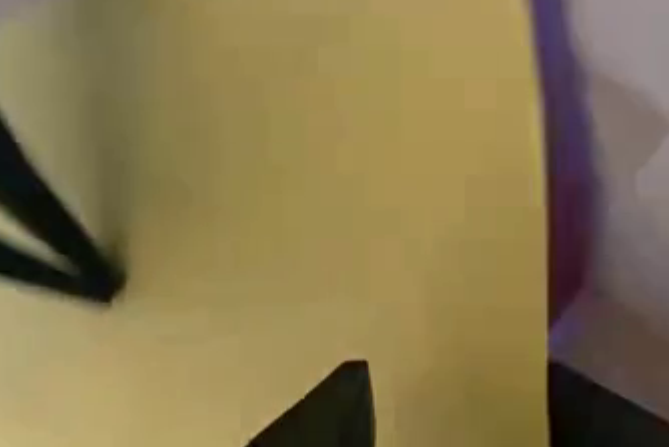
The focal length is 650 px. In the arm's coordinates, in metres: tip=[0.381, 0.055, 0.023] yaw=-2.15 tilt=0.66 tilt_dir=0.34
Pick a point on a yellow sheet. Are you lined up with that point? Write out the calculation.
Yellow sheet: at (265, 95)
Where the gripper would land, going straight down: (522, 378)
Error right in the picture: about -0.066 m
Error up in the picture: about 0.067 m
Picture right, in the arm's axes = (cos(yaw), sin(yaw)) = (cos(-2.15), sin(-2.15)) = (-0.547, -0.837)
Picture up, in the arm's axes = (-sin(yaw), cos(yaw)) = (0.837, -0.547)
Move = error right * picture right + error up * picture up = -0.066 * (-0.547, -0.837) + 0.067 * (0.837, -0.547) = (0.092, 0.019) m
Goal = tip + move = (0.381, 0.055) + (0.092, 0.019) = (0.473, 0.074) m
Distance to move = sqrt(0.092^2 + 0.019^2) = 0.094 m
Lined up (within 0.02 m)? 0.094 >= 0.02, so no
